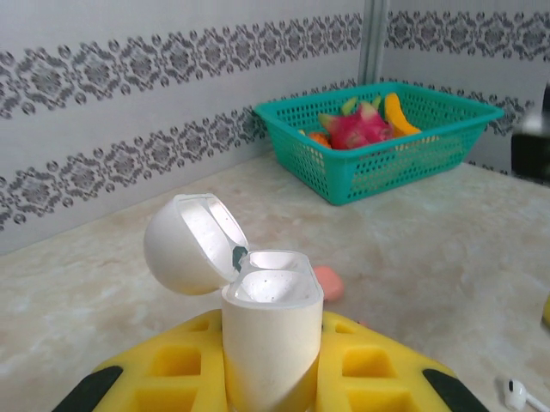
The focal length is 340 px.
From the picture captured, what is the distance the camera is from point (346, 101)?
0.68 m

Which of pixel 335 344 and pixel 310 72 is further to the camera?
pixel 310 72

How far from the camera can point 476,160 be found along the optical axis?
68.4 centimetres

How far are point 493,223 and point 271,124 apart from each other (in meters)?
0.36

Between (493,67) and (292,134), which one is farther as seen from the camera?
(493,67)

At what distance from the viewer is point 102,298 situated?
0.38m

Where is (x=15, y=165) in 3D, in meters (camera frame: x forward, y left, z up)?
(0.419, 0.318, 0.055)

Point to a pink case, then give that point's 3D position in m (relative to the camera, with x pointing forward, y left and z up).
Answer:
(328, 283), at (0.356, -0.063, -0.079)

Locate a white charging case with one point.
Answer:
(273,300)

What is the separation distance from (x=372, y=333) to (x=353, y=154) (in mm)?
370

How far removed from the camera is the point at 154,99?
1.641 feet

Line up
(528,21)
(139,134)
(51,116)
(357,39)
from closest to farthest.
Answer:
1. (51,116)
2. (139,134)
3. (528,21)
4. (357,39)

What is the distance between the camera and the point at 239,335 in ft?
0.21

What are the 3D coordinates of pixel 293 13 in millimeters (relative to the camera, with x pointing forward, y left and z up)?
(602, -44, 351)

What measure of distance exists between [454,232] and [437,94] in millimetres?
317

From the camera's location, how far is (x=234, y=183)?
0.59m

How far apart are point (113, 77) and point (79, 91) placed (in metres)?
0.05

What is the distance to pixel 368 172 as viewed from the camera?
481 mm

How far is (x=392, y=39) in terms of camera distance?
2.369ft
